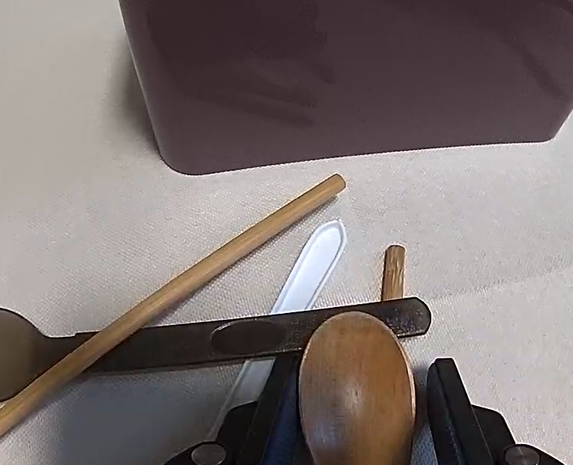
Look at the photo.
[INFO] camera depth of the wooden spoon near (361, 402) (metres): 0.10
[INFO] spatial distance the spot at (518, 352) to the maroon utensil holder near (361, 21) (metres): 0.11
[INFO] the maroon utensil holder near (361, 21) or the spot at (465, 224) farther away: spot at (465, 224)
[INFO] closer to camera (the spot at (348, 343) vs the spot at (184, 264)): spot at (348, 343)
